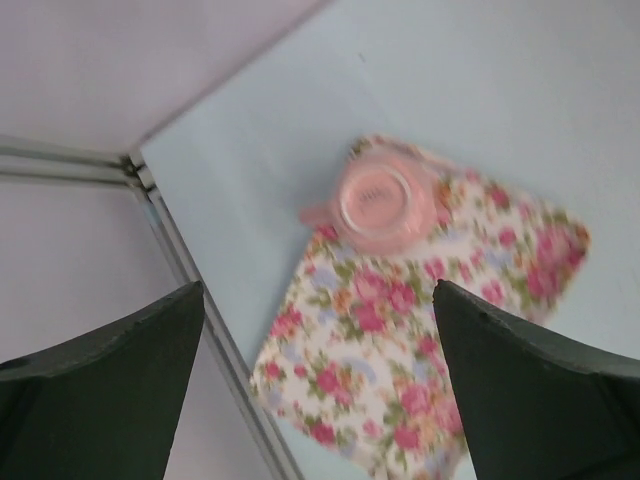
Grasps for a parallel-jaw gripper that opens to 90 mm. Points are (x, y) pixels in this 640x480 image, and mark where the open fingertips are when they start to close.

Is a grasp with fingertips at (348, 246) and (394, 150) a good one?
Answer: Yes

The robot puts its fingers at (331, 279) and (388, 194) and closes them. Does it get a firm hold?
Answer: No

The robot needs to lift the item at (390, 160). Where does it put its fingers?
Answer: [[373, 256], [389, 151]]

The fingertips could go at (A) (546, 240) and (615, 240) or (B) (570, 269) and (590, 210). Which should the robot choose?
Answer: A

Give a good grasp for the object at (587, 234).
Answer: [[559, 246], [602, 247]]

